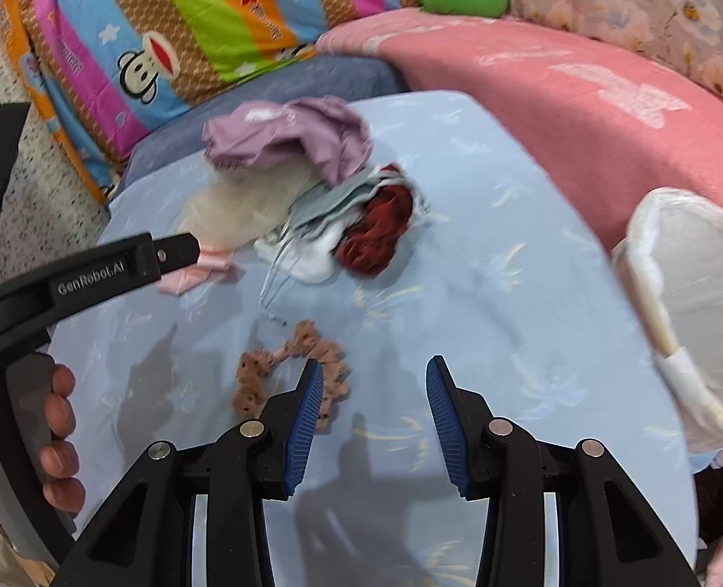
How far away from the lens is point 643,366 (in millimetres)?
140

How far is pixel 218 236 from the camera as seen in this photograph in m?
0.254

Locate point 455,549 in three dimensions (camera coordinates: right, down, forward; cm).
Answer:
(4.6, 13.1, 11.8)

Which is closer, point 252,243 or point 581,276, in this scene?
point 581,276

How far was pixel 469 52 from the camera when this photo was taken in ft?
1.399

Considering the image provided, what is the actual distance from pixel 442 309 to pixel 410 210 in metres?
0.071

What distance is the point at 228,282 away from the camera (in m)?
0.261

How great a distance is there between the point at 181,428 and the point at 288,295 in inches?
5.17

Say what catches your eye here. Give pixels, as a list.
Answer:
- lined bin [706, 306]

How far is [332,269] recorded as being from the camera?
231 millimetres

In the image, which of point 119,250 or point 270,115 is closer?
point 119,250

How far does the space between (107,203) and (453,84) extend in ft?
3.369

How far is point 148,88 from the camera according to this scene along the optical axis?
0.617 metres

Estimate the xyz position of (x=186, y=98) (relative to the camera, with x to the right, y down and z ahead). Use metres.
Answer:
(-0.537, -0.586, 0.723)

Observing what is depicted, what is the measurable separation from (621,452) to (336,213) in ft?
0.774

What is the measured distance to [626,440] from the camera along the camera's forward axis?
4.76 inches

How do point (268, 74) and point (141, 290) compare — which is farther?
point (268, 74)

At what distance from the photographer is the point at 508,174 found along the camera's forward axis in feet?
0.886
